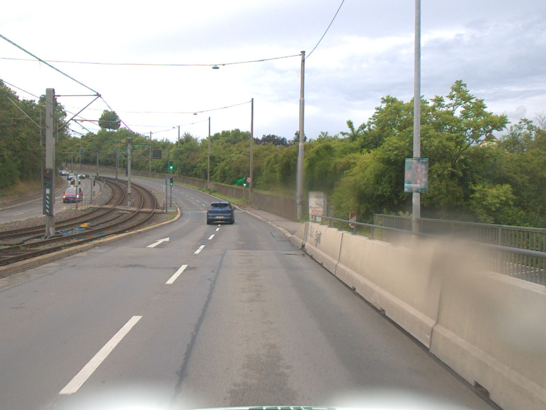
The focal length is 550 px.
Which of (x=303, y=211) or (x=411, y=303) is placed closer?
(x=411, y=303)

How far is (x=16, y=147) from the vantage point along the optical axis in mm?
64321

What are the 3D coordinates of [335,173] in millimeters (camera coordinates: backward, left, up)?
(-38552, -4349, 2128)

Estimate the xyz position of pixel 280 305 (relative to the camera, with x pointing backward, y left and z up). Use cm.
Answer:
(-824, -11, -144)

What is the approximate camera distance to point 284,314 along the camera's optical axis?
7592mm

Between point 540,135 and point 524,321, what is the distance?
28.0 meters

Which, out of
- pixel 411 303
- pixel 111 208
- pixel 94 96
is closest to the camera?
pixel 411 303

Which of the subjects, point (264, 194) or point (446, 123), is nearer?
point (446, 123)

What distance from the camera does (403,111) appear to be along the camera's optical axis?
74.2 feet

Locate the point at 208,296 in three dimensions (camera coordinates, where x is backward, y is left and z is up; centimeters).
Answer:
(-891, 105, -141)

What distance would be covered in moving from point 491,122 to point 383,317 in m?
15.4

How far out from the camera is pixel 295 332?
661 centimetres

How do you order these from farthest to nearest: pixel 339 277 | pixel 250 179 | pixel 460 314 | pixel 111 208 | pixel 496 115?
pixel 250 179
pixel 111 208
pixel 496 115
pixel 339 277
pixel 460 314

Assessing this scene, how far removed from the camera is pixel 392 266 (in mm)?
7996

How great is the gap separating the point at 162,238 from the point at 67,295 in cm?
1331

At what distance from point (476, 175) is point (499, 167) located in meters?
2.33

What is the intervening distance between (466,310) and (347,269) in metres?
5.52

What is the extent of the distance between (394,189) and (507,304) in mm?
20150

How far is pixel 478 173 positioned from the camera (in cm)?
2432

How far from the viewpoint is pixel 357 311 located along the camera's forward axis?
7.95 metres

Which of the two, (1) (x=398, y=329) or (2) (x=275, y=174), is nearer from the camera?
(1) (x=398, y=329)

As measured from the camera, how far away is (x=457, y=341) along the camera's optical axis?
5.40 m

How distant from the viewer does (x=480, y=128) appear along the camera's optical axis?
21.9m
